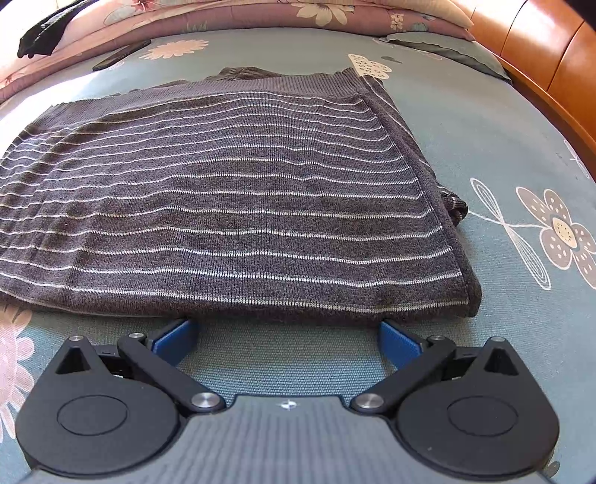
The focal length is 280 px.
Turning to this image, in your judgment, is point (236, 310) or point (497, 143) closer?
point (236, 310)

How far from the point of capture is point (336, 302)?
0.139 m

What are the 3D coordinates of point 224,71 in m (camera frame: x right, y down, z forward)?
(-0.086, -0.243, 0.298)

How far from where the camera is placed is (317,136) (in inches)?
8.17

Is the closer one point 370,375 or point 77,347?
point 77,347

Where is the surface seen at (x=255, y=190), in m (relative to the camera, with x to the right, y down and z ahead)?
(-0.022, -0.043, 0.176)

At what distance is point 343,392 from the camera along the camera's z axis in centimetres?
12.5

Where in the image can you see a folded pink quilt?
(261,14)

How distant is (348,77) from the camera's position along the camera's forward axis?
0.269 metres

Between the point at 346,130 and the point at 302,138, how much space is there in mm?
44

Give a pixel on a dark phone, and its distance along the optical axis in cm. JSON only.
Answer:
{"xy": [121, 56], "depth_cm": 43.2}

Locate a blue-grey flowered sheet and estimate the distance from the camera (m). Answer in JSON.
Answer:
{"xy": [503, 149], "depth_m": 0.267}

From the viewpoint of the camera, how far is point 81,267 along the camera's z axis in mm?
149

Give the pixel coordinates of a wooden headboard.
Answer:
(551, 56)

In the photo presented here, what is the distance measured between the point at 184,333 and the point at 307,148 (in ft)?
0.507

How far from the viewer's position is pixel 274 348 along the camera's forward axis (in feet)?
0.448

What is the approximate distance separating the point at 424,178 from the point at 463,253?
0.214ft

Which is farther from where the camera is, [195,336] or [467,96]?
[467,96]

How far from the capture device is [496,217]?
0.197 m

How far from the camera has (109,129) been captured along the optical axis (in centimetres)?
22.7

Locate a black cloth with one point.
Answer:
(41, 33)

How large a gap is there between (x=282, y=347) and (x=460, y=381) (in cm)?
9.5
